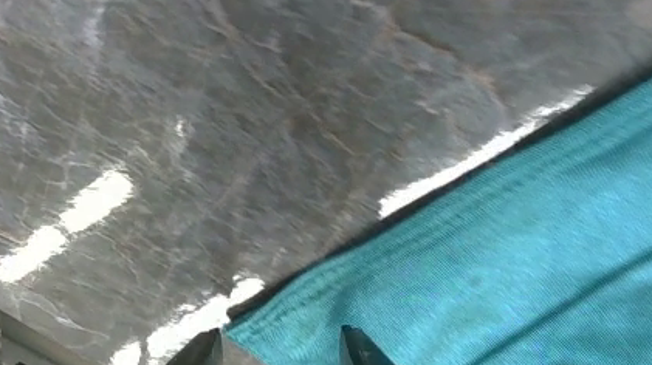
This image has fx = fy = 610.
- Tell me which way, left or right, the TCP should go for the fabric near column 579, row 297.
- Compared with the jaws, the fabric is off to the right.
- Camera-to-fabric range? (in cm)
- The camera sees the fabric at a depth of 14.9 centimetres.
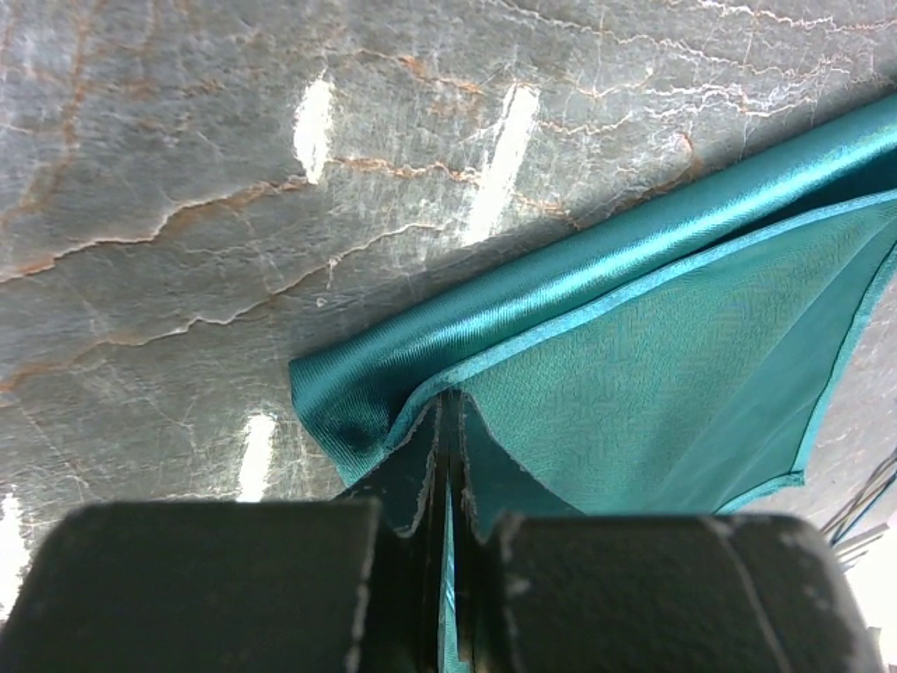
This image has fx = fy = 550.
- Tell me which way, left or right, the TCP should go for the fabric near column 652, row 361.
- Compared with the jaws, the fabric is off to the right.
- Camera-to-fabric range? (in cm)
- The camera sees the fabric at a depth of 19.4 centimetres.
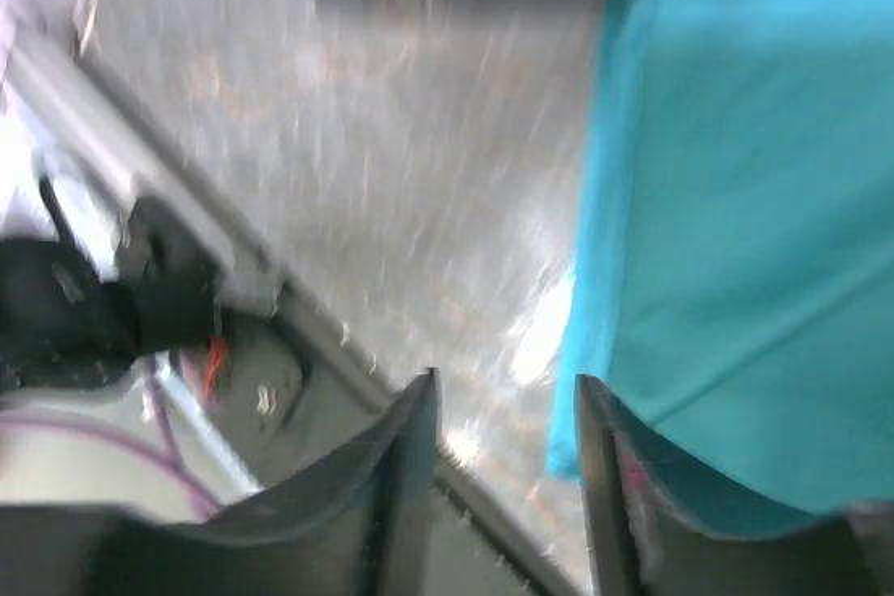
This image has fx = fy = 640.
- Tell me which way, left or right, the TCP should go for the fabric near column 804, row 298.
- Compared with the jaws, the fabric near column 804, row 298 is off to the right.
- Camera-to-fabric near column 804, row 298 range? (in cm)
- The camera sees the fabric near column 804, row 298 at a depth of 26.4 centimetres.
